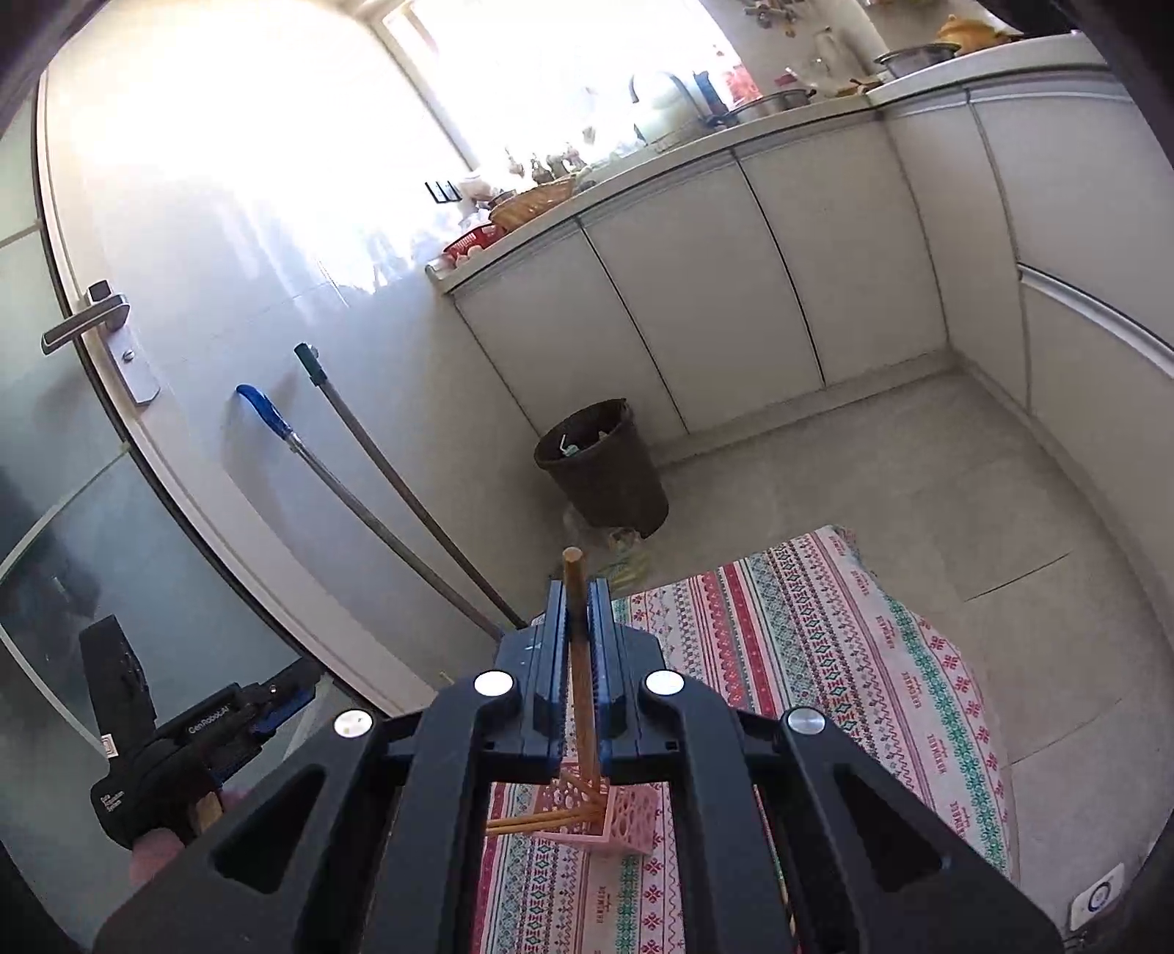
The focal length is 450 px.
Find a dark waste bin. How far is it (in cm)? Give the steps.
Position in the image: (609, 478)
Edge pixels: (565, 493), (650, 458)
Apparent span = √((650 − 565)² + (493 − 458)²) = 92 px
True span ≈ 21.9 cm
Depth = focal length × true span ÷ apparent span = 450 × 21.9 ÷ 92 = 107.1 cm
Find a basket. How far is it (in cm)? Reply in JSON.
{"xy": [536, 200], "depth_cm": 100.6}
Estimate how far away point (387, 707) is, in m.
0.502
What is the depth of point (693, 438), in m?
1.225
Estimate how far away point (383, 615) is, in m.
0.670
